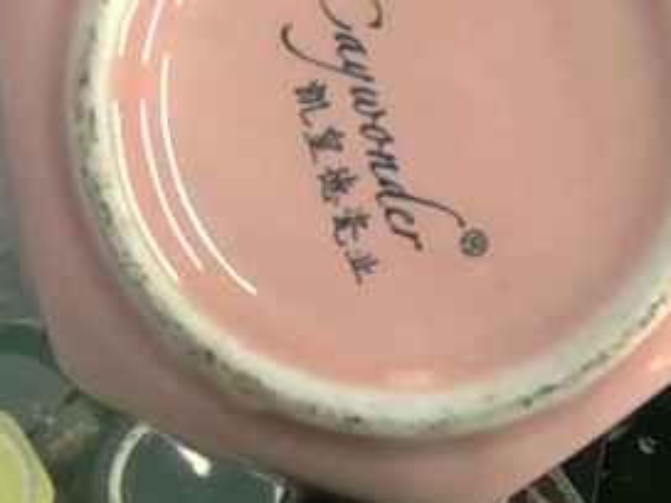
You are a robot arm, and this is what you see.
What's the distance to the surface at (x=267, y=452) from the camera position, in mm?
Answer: About 88 mm.
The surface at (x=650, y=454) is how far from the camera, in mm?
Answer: Roughly 219 mm from the viewpoint.
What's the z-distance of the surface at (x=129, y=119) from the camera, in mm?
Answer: It's 80 mm away.
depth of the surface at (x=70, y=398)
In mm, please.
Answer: About 511 mm.
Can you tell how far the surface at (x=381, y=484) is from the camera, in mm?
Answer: Roughly 92 mm from the viewpoint.
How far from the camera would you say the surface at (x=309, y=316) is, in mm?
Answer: 81 mm, roughly.
